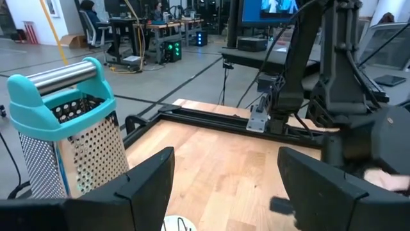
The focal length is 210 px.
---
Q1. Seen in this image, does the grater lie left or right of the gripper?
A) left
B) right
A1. A

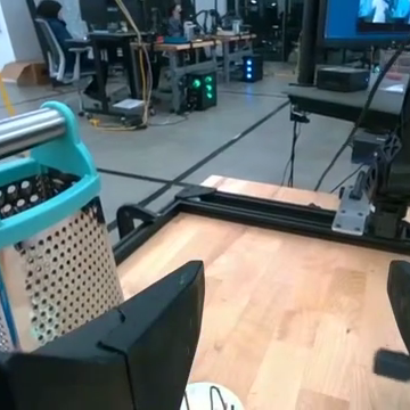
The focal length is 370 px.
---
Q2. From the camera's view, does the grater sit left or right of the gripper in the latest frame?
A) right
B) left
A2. B

